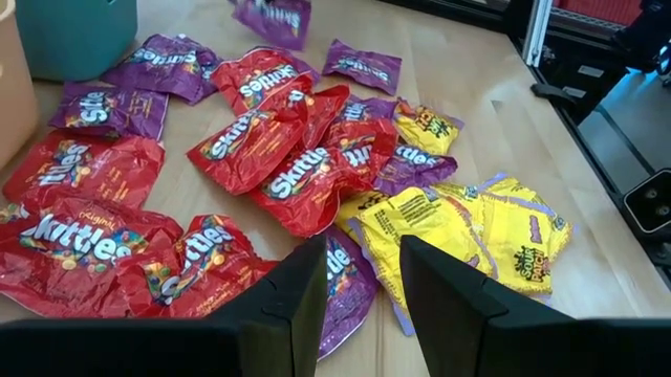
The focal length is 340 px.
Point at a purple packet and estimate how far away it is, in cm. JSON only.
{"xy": [371, 67], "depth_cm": 38.0}
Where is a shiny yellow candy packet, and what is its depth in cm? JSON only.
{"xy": [427, 216], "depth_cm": 21.0}
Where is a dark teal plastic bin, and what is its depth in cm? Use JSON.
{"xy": [78, 31], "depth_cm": 24.1}
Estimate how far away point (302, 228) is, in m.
0.195
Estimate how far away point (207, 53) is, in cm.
31.7
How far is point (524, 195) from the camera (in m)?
0.268
